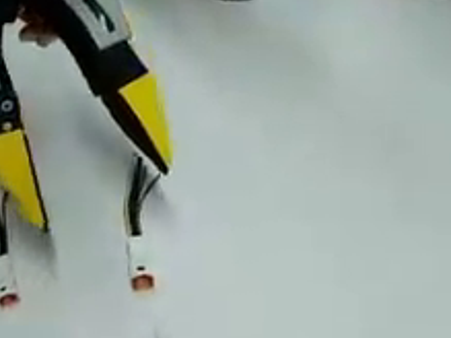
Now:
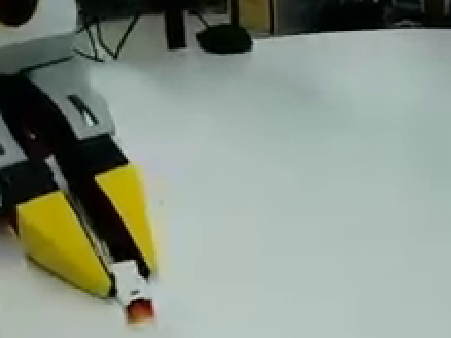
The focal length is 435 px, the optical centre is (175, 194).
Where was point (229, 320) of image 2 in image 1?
[215, 300]
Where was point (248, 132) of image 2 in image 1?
[244, 102]
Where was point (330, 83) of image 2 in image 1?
[327, 50]
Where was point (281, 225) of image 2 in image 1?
[265, 211]
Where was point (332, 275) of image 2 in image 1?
[303, 267]
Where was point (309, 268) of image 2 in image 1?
[285, 259]
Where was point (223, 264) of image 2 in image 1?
[213, 246]
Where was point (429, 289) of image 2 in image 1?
[381, 292]
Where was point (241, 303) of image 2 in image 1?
[226, 286]
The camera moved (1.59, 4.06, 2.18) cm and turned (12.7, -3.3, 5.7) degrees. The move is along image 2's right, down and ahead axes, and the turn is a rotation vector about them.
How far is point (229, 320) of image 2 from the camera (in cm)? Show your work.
Same point in image 1: (215, 300)
Lens distortion: small
With the camera's turn undone = (215, 300) rotated by (-12.7, 3.3, -5.7) degrees = (261, 405)
Shift in y = 405 - 320 = 85 px
Pixels from centre = 405 - 194 = 211 px
Depth = (focal length * move down - pixels from centre * move ahead) / shift = (435 * 4.06 - 211 * 2.18) / 85 = (1766.1 - 459.98) / 85 = 1306.12 / 85 = 15.4 cm
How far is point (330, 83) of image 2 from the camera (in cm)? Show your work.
Same point in image 1: (327, 50)
Lens distortion: too large to triangulate
Estimated depth ≈ 41.2 cm
